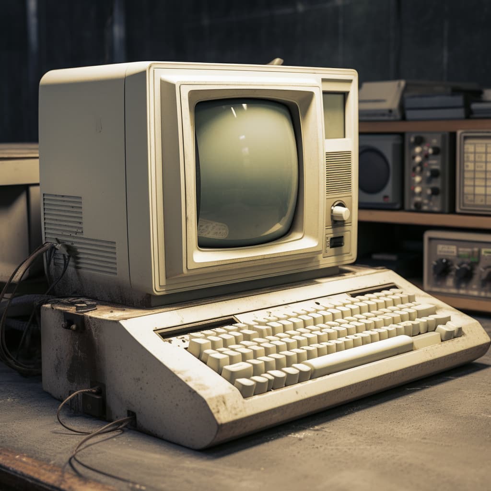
Find the distance between the power cord near column 94, row 434 and the black cable near column 41, row 302. Reply in plain English.
Around 0.26 m, point to point.
What's the camera's distance to the vintage computer near column 221, row 251? Reply in plain English.
It's 1.43 m away.
Tell me the distance from the camera to the spot at column 150, row 300. Reply in plain English.
Close to 1.38 m.
Depth to the spot at column 307, row 174, please. Reply in plain English.
About 1.51 m.
Between the vintage computer near column 221, row 251 and the crt monitor near column 196, row 177, what's the distance? Reply in plain English.
My estimate is 0.10 m.
which is nearer, the black cable near column 41, row 302 or the spot at column 432, row 162
Reply in plain English.
Closer: the black cable near column 41, row 302
How far into the scene is the keyboard key near column 359, row 355, counting from the camera? Reply in plain English.
Looks like 1.37 m.
